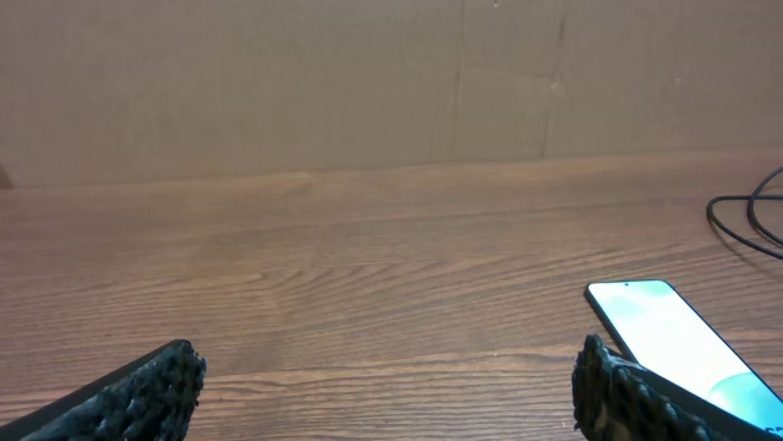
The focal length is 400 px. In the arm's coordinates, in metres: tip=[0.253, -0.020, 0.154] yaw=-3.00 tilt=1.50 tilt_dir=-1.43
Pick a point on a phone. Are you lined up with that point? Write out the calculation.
Phone: at (664, 337)
Spot straight below the gripper: below the picture
Offset right in the picture ≈ 0.207 m
Offset up in the picture ≈ 0.151 m
Picture right, in the arm's axes = (cos(yaw), sin(yaw)) = (cos(-3.00), sin(-3.00)) = (-0.990, -0.141)
Picture up, in the arm's axes = (-sin(yaw), cos(yaw)) = (0.141, -0.990)
Move = offset right × picture right + offset up × picture up = 0.207 × (-0.990, -0.141) + 0.151 × (0.141, -0.990) = (-0.184, -0.179) m
Target = tip + move = (0.253, -0.020) + (-0.184, -0.179) = (0.069, -0.199) m
Distance to move = √((-0.184)² + (-0.179)²) = 0.257 m
Lined up (within 0.02 m)? 0.257 ≥ 0.02, so no
